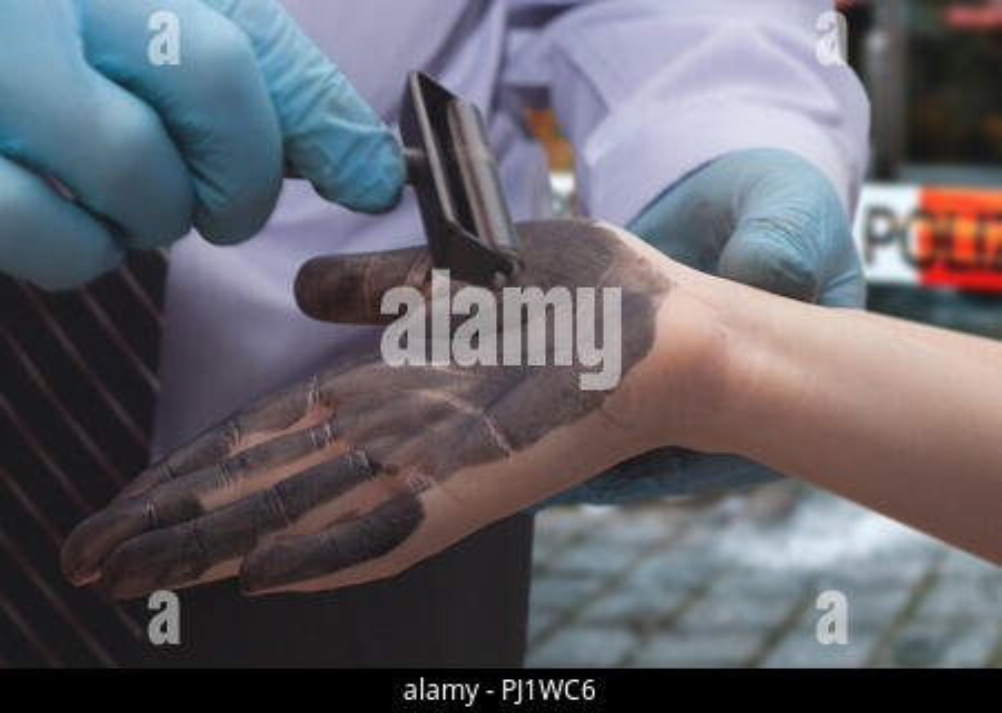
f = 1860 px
Question: Ranking the black ink roller and the shirt cuff at (695, 148) by distance from the camera, which comes out farther? Use a full sentence.
Answer: Given the black ink roller and the shirt cuff at (695, 148), the farther one from the lens is the shirt cuff.

Question: Give me the depth of the blue latex glove at (742, 248). [cm] Use a full sentence.
Answer: The photo places the blue latex glove at (742, 248) at a depth of 58.0 centimeters.

